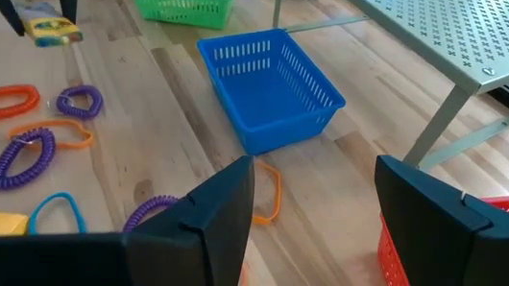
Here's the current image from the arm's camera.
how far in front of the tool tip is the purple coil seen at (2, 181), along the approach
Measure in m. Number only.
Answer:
0.127
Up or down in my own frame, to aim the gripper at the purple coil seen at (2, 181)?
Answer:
down
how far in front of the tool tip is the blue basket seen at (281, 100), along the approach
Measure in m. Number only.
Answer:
0.273
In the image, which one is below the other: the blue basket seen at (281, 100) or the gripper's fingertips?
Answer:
the gripper's fingertips
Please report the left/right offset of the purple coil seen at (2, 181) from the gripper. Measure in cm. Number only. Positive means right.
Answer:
-25.6
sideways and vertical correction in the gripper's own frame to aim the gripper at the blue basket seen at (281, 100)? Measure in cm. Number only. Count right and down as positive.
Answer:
(-2.4, 6.6)
